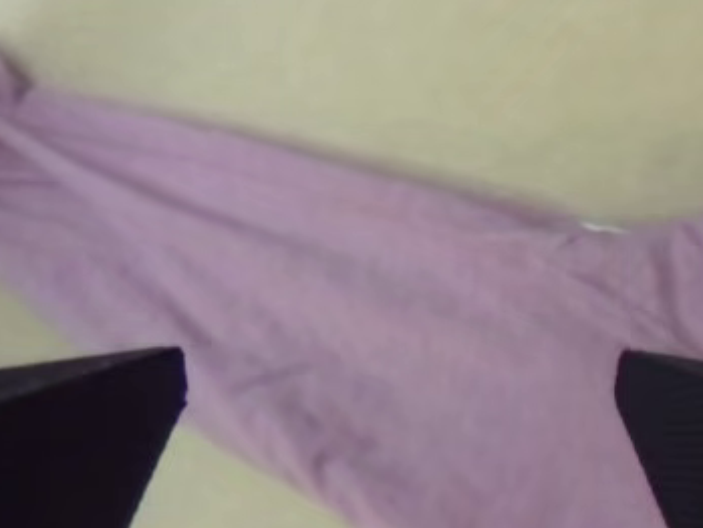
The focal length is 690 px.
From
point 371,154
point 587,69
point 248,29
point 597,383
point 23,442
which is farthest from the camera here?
point 248,29

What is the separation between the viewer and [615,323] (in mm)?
216

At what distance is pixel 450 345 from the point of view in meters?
0.239

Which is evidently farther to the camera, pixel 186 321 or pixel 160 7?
pixel 160 7

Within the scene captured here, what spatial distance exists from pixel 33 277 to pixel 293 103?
0.171 m

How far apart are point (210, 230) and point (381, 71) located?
0.099m

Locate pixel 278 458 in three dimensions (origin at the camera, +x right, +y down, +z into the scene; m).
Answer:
(-0.028, 0.074, 0.257)

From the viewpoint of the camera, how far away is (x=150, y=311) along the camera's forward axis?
0.300m

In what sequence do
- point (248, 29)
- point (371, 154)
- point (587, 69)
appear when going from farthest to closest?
point (248, 29)
point (371, 154)
point (587, 69)

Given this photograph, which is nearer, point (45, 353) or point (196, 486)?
point (196, 486)

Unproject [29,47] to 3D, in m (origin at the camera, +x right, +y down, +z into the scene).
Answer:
(-0.211, -0.134, 0.398)

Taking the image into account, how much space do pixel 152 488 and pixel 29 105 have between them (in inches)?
9.42

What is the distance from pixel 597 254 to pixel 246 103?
16.8 cm

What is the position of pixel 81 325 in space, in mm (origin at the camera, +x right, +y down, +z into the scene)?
(-131, 32, 318)

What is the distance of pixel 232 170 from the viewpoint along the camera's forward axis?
298 mm

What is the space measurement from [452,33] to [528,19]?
0.032 m

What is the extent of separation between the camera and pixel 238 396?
271 millimetres

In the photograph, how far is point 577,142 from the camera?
0.235 metres

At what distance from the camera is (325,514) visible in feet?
0.801

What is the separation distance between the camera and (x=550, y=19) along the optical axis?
0.249 m

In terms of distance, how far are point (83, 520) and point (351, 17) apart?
0.841 ft

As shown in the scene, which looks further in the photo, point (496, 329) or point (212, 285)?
point (212, 285)

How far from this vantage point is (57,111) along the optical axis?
1.195ft
